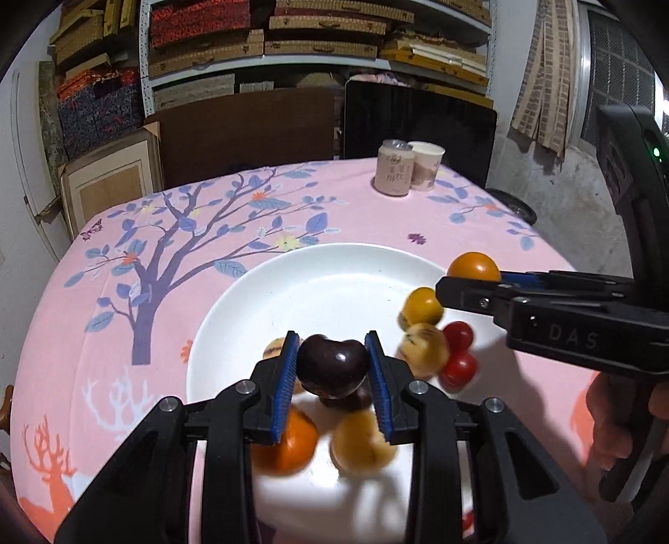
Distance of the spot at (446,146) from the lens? 120.4 centimeters, roughly.
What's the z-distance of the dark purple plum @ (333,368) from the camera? Depth: 10.2 centimeters.
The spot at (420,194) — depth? I'd say 44.6 centimeters.
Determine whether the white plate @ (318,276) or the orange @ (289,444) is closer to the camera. Closer: the orange
